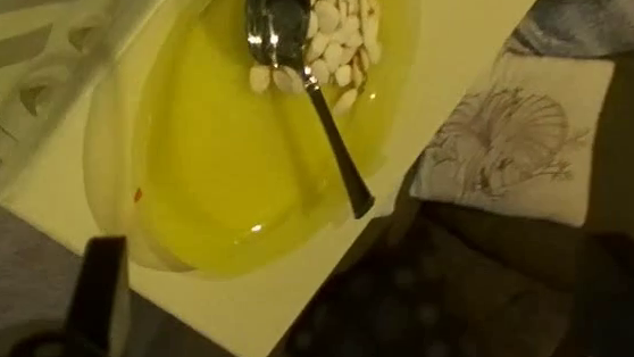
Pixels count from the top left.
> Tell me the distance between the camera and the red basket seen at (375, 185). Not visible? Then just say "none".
none
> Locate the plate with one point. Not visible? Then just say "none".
(205, 154)
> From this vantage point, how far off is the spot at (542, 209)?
That's 165.4 centimeters.
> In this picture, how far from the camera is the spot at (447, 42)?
53.3 centimeters from the camera.
